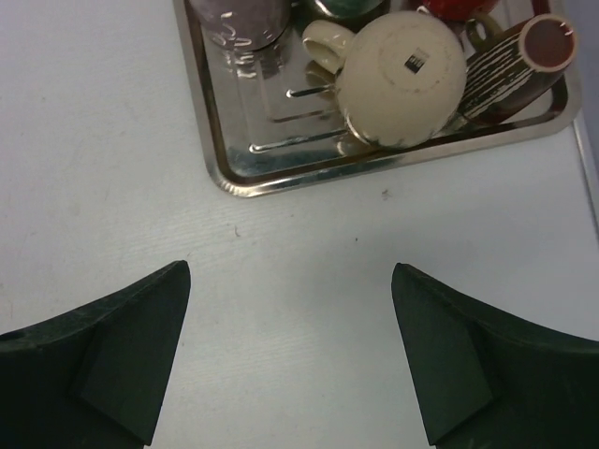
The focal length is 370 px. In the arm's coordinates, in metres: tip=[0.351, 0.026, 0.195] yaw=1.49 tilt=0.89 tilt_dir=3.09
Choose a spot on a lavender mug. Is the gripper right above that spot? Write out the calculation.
Lavender mug: at (241, 25)
Where the gripper would land: (300, 248)
Gap right in the image ≈ -0.048 m
Gap up in the image ≈ 0.189 m
Image right, in the arm's axes = (cos(yaw), sin(yaw)) = (cos(1.49), sin(1.49)) = (0.081, 0.997)
Image up, in the arm's axes = (-sin(yaw), cos(yaw)) = (-0.997, 0.081)
Move = gap right · image right + gap up · image up = -0.048 · (0.081, 0.997) + 0.189 · (-0.997, 0.081) = (-0.192, -0.033) m
Target = tip + move = (0.351, 0.026) + (-0.192, -0.033) = (0.159, -0.007) m
Distance to move = √((-0.192)² + (-0.033)²) = 0.195 m
Lined up (within 0.02 m)? 0.195 ≥ 0.02, so no
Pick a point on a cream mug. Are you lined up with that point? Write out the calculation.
Cream mug: at (400, 69)
Where the gripper would land: (300, 248)
Gap right in the image ≈ 0.071 m
Gap up in the image ≈ 0.129 m
Image right, in the arm's axes = (cos(yaw), sin(yaw)) = (cos(1.49), sin(1.49)) = (0.081, 0.997)
Image up, in the arm's axes = (-sin(yaw), cos(yaw)) = (-0.997, 0.081)
Move = gap right · image right + gap up · image up = 0.071 · (0.081, 0.997) + 0.129 · (-0.997, 0.081) = (-0.123, 0.081) m
Target = tip + move = (0.351, 0.026) + (-0.123, 0.081) = (0.228, 0.107) m
Distance to move = √((-0.123)² + 0.081²) = 0.147 m
Lined up (within 0.02 m)? 0.147 ≥ 0.02, so no
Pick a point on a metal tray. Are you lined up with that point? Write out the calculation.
Metal tray: at (273, 133)
Where the gripper would land: (300, 248)
Gap right in the image ≈ -0.025 m
Gap up in the image ≈ 0.109 m
Image right, in the arm's axes = (cos(yaw), sin(yaw)) = (cos(1.49), sin(1.49)) = (0.081, 0.997)
Image up, in the arm's axes = (-sin(yaw), cos(yaw)) = (-0.997, 0.081)
Move = gap right · image right + gap up · image up = -0.025 · (0.081, 0.997) + 0.109 · (-0.997, 0.081) = (-0.111, -0.016) m
Target = tip + move = (0.351, 0.026) + (-0.111, -0.016) = (0.240, 0.010) m
Distance to move = √((-0.111)² + (-0.016)²) = 0.112 m
Lined up (within 0.02 m)? 0.112 ≥ 0.02, so no
